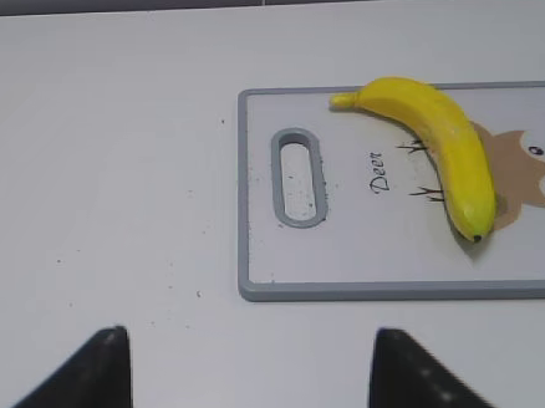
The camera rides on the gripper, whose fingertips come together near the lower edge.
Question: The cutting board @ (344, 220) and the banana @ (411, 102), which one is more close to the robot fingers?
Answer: The cutting board

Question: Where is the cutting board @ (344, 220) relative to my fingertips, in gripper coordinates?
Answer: Right by 76 mm, down by 95 mm, forward by 321 mm

